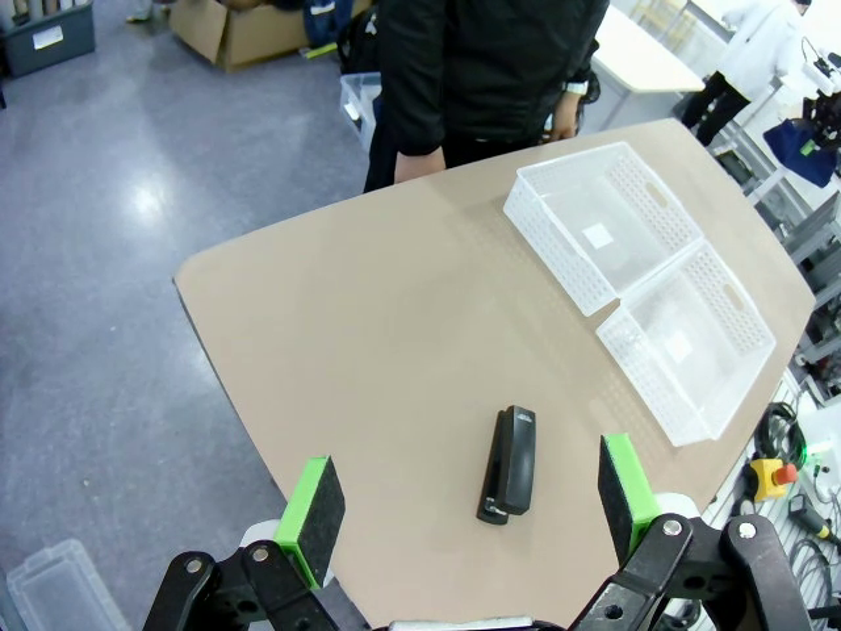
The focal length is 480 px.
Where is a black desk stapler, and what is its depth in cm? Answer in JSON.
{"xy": [509, 476], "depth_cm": 42.5}
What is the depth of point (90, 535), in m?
0.95
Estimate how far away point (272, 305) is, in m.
0.49
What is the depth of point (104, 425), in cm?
110.9
